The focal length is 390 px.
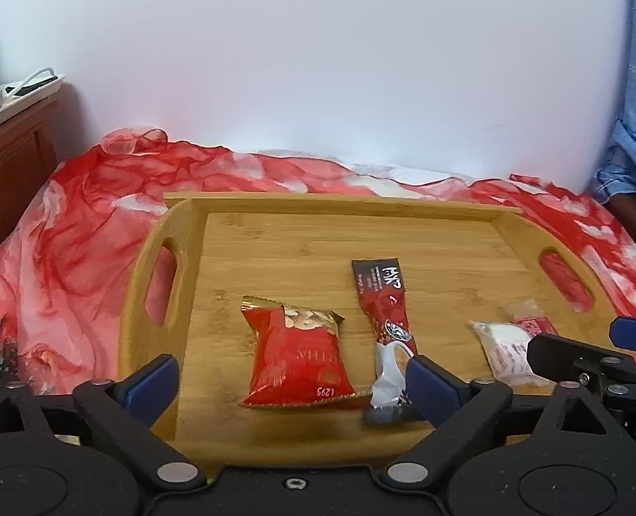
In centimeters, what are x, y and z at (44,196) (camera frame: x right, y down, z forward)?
(-33.5, -7.9, 39.4)

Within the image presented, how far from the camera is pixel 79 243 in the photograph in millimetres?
324

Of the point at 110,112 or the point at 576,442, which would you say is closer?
the point at 576,442

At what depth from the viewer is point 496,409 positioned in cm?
8.1

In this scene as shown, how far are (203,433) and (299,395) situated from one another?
5.9 cm

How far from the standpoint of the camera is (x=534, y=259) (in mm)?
347

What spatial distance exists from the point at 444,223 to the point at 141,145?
0.442m

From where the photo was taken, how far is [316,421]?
0.197m

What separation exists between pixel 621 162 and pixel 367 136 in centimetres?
49.8

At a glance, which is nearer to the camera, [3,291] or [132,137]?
[3,291]

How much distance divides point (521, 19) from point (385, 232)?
1.525 ft

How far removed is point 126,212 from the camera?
1.152ft

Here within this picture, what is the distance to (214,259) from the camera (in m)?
0.307

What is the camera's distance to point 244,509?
0.051 meters

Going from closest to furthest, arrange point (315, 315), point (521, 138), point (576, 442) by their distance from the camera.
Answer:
point (576, 442) < point (315, 315) < point (521, 138)

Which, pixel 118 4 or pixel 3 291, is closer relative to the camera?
pixel 3 291

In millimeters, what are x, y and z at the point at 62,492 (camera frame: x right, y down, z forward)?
(-41, 38, 45)

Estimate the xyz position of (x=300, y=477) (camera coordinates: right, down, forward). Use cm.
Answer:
(-0.2, 3.8, 6.0)

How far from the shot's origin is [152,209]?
0.359 meters

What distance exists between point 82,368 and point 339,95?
50.6cm

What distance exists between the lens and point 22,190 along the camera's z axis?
39.1cm

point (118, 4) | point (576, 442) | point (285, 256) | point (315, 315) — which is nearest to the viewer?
point (576, 442)

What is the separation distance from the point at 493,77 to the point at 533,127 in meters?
0.126
